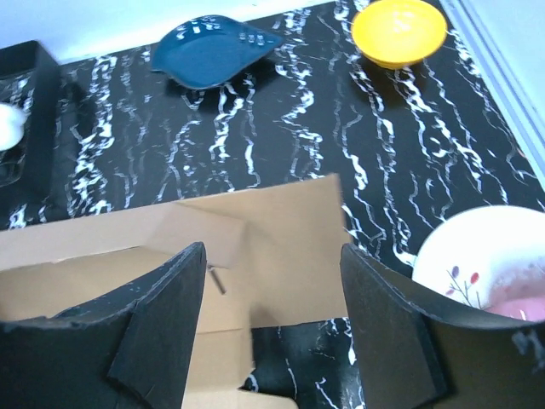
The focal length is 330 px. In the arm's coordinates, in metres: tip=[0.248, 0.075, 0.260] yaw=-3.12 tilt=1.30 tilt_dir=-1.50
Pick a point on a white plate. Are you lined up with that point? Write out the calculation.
White plate: pixel (477, 256)
Spot straight below the gripper: (312, 314)
Error right in the image ≈ 0.184 m
Error up in the image ≈ 0.059 m
Image right, in the arm's axes = (cos(yaw), sin(yaw)) = (cos(-3.12), sin(-3.12)) = (-1.000, -0.022)
Image up, in the arm's axes = (-sin(yaw), cos(yaw)) = (0.022, -1.000)
Move = error right × image right + error up × image up = 0.184 × (-1.000, -0.022) + 0.059 × (0.022, -1.000) = (-0.183, -0.063) m
Goal = tip + move = (0.248, 0.075) + (-0.183, -0.063) = (0.065, 0.012) m
Length of the move = √((-0.183)² + (-0.063)²) = 0.194 m
Lined up (within 0.02 m)? 0.194 ≥ 0.02, so no
